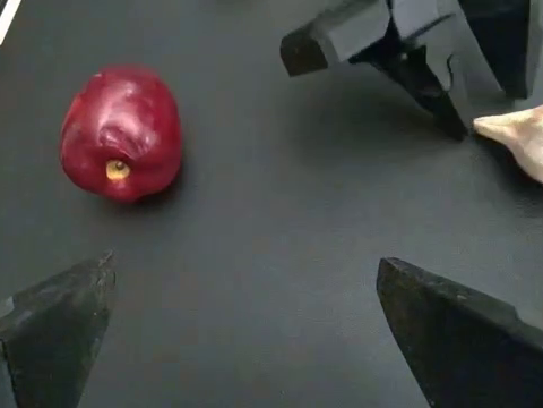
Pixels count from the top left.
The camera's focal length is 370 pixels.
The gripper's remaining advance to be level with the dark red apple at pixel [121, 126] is 9.8 centimeters.
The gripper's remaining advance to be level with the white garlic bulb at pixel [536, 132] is 9.3 centimeters.
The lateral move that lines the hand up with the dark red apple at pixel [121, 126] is 6.1 centimeters to the left.
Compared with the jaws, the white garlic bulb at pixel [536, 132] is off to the right.
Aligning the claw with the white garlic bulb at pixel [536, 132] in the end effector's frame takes 15.2 centimeters to the right and 2.5 centimeters up.
